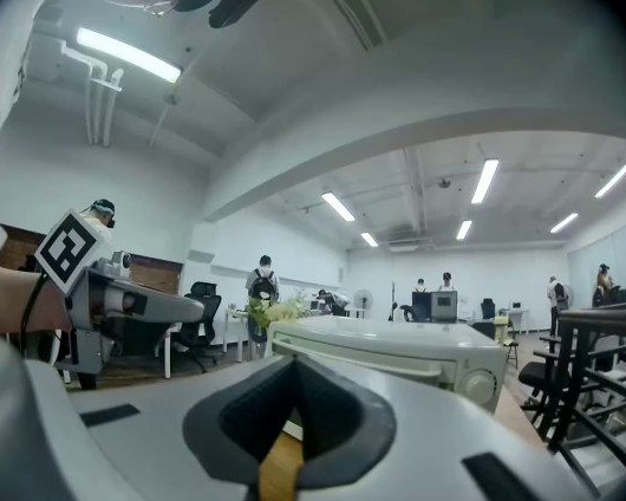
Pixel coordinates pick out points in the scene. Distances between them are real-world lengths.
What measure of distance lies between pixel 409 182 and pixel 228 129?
3335mm

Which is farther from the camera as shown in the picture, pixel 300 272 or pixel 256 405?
pixel 300 272

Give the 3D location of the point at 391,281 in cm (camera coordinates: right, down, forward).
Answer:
(242.6, 93.3, 521.1)

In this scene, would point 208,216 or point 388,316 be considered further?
point 388,316

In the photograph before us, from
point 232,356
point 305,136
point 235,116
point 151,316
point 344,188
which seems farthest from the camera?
point 344,188

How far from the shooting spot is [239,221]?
3125 mm

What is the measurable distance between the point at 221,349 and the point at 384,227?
5256 mm

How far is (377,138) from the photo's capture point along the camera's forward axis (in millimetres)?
1123

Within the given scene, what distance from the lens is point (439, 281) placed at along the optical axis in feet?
14.896

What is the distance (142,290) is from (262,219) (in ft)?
11.811

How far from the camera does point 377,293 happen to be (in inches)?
209.98

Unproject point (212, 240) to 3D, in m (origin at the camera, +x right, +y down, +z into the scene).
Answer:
(-1.525, -0.173, 2.458)

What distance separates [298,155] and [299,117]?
1.711ft

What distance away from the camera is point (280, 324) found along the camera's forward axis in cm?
34.9

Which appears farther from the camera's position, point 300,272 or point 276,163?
point 300,272

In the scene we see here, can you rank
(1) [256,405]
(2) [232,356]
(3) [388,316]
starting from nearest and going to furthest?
1. (1) [256,405]
2. (2) [232,356]
3. (3) [388,316]

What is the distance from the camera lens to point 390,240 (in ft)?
18.013

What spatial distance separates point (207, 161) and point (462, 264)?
21.603 feet

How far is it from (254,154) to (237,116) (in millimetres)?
764

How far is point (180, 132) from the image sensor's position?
1.922 m

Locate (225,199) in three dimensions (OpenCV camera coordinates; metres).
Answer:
(-1.102, -0.669, 2.071)

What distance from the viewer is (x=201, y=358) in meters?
1.957

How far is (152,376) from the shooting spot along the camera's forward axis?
3.946 feet
